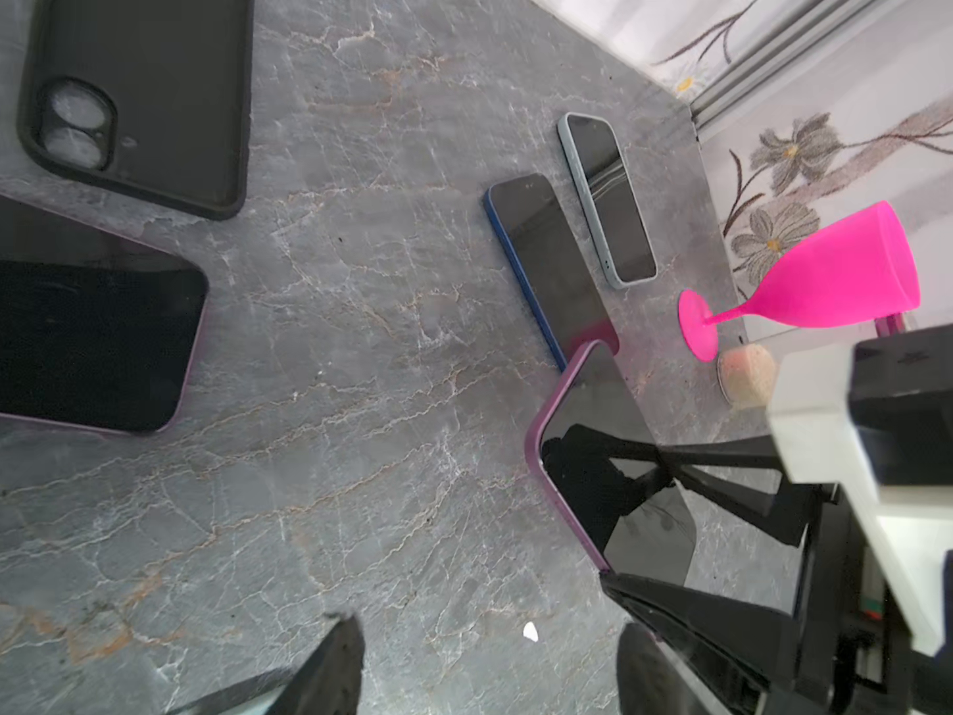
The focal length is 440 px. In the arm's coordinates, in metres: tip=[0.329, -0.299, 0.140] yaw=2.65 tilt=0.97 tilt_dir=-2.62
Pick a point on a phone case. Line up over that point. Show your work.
Phone case: at (158, 58)
Where the gripper would land: (303, 594)
Error right in the image ≈ -0.091 m
Error up in the image ≈ 0.214 m
Image right, in the arm's axes = (cos(yaw), sin(yaw)) = (cos(2.65), sin(2.65)) = (-0.882, 0.472)
Image up, in the arm's axes = (-sin(yaw), cos(yaw)) = (-0.472, -0.882)
Move = error right × image right + error up × image up = -0.091 × (-0.882, 0.472) + 0.214 × (-0.472, -0.882) = (-0.021, -0.232) m
Target = tip + move = (0.329, -0.299) + (-0.021, -0.232) = (0.308, -0.531) m
Length of the move = √((-0.021)² + (-0.232)²) = 0.233 m
Lined up already (within 0.02 m)? 0.233 ≥ 0.02, so no
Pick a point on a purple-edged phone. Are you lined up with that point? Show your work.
Purple-edged phone: at (636, 530)
Where the gripper would land: (303, 594)
Error right in the image ≈ 0.134 m
Error up in the image ≈ 0.024 m
Image right, in the arm's axes = (cos(yaw), sin(yaw)) = (cos(2.65), sin(2.65)) = (-0.882, 0.472)
Image up, in the arm's axes = (-sin(yaw), cos(yaw)) = (-0.472, -0.882)
Move = error right × image right + error up × image up = 0.134 × (-0.882, 0.472) + 0.024 × (-0.472, -0.882) = (-0.130, 0.042) m
Target = tip + move = (0.329, -0.299) + (-0.130, 0.042) = (0.199, -0.257) m
Length of the move = √((-0.130)² + 0.042²) = 0.137 m
Lined up (within 0.02 m)? 0.137 ≥ 0.02, so no
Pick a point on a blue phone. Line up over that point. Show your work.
Blue phone: at (522, 204)
Where the gripper would land: (303, 594)
Error right in the image ≈ 0.121 m
Error up in the image ≈ 0.238 m
Image right, in the arm's axes = (cos(yaw), sin(yaw)) = (cos(2.65), sin(2.65)) = (-0.882, 0.472)
Image up, in the arm's axes = (-sin(yaw), cos(yaw)) = (-0.472, -0.882)
Move = error right × image right + error up × image up = 0.121 × (-0.882, 0.472) + 0.238 × (-0.472, -0.882) = (-0.219, -0.153) m
Target = tip + move = (0.329, -0.299) + (-0.219, -0.153) = (0.110, -0.452) m
Length of the move = √((-0.219)² + (-0.153)²) = 0.267 m
Lined up already (within 0.02 m)? 0.267 ≥ 0.02, so no
